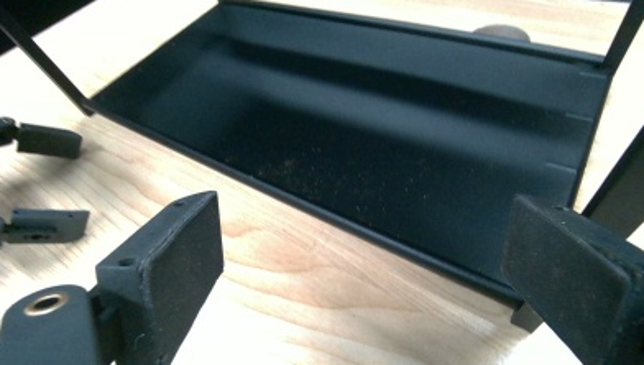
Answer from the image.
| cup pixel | No cup visible |
| low shelf in frame | Yes |
